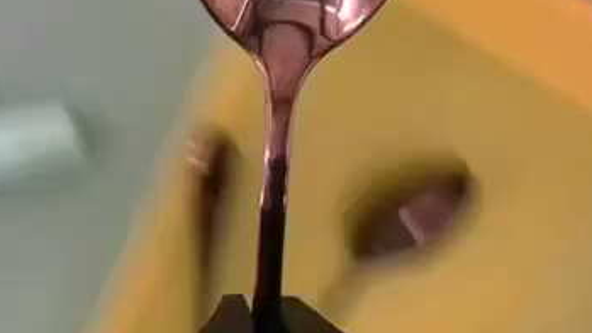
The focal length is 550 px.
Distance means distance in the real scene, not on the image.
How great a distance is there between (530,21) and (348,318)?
0.446 ft

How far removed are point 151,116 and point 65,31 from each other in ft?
0.137

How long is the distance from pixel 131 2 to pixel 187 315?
4.80 inches

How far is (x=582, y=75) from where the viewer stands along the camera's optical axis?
0.783 feet

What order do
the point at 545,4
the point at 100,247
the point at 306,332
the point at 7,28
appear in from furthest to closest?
the point at 545,4 > the point at 100,247 > the point at 7,28 > the point at 306,332

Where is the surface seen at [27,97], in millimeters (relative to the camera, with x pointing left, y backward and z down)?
(96, -189, -25)

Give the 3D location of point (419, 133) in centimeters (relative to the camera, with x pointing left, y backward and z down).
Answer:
(-4.7, -22.8, -1.2)

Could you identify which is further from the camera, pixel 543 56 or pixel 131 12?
pixel 543 56

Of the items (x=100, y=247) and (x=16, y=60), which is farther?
(x=100, y=247)

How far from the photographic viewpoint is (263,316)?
9.3 centimetres

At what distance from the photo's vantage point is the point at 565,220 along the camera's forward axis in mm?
255

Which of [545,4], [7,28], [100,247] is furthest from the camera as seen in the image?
[545,4]

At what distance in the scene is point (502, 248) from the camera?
0.250 metres

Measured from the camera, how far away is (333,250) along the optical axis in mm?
230

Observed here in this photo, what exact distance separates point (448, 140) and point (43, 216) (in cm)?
16.2

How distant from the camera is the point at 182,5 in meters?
0.196

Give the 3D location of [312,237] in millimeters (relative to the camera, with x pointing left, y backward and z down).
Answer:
(-6, -226, 29)

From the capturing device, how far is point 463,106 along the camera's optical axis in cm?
23.0

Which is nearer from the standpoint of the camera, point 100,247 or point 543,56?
point 100,247

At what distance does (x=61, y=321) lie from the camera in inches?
8.20

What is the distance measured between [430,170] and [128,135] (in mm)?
121

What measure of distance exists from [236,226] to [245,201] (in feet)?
0.036

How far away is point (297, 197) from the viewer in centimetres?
22.1
